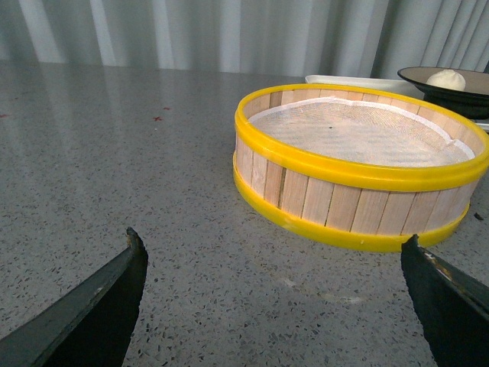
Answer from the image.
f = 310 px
[INFO] sideways alignment to the yellow-rimmed wooden steamer basket at column 341, row 202: 56 mm to the right
[INFO] the yellow-rimmed wooden steamer basket at column 341, row 202 approach depth from the jaw tips: 93 mm
